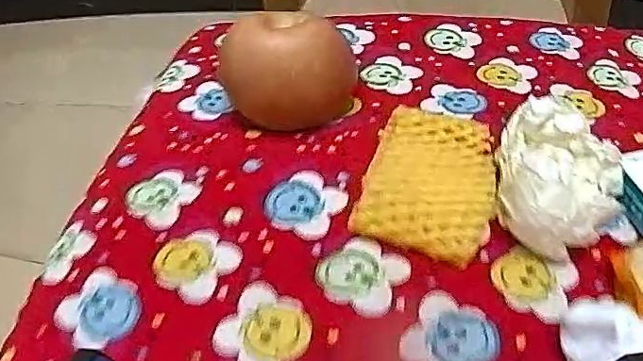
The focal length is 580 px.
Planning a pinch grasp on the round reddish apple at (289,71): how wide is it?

0.076 metres

